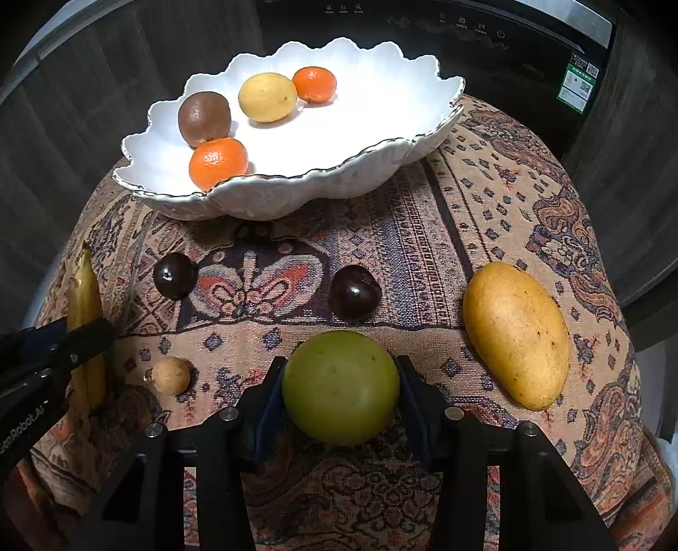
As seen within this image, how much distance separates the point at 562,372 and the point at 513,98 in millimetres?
383

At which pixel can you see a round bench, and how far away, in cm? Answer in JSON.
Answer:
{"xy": [488, 202], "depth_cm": 17.2}

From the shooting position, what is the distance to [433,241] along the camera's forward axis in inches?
6.19

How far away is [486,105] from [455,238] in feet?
0.824

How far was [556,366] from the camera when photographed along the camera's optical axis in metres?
0.086

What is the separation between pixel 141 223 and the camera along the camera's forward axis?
19.4cm

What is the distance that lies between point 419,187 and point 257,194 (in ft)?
0.401

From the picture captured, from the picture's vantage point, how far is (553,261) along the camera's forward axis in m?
0.143

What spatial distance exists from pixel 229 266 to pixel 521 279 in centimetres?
16.6

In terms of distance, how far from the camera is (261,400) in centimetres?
8.1

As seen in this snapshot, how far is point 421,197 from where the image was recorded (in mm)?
177

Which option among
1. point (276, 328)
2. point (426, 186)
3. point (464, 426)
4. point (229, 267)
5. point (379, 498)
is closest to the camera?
point (464, 426)

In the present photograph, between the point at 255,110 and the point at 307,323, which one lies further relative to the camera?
the point at 255,110

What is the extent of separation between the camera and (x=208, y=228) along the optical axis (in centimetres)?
18.1

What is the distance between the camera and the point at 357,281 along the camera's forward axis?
0.126 meters

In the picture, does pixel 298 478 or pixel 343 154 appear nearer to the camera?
pixel 298 478

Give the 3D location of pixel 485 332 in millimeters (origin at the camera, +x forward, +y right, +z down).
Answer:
(105, 66, 25)

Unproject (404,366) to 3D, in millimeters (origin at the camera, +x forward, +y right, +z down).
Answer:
(99, 26, 36)
